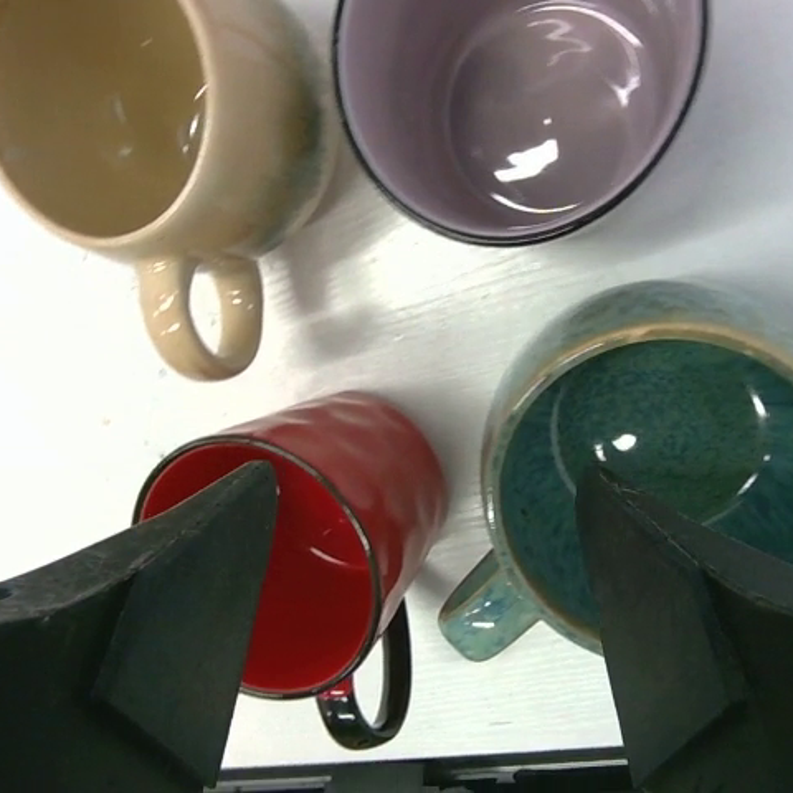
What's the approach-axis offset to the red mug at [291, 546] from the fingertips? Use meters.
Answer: I'd say 0.049 meters.
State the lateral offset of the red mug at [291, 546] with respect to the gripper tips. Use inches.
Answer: Best guess: 2.4 inches to the left.
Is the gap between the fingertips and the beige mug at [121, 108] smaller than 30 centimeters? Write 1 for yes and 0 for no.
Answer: 1
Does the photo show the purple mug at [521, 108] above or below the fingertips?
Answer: The purple mug at [521, 108] appears above the fingertips in the photo.
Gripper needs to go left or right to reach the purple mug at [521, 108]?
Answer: Right, as far as I can tell.
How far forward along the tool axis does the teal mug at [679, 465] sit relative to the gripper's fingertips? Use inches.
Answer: Estimated 1.9 inches.
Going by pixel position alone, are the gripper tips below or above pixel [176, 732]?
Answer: The gripper tips appear above pixel [176, 732] in the picture.
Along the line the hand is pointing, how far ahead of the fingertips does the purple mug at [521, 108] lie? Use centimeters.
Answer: Close to 14.0 centimeters.
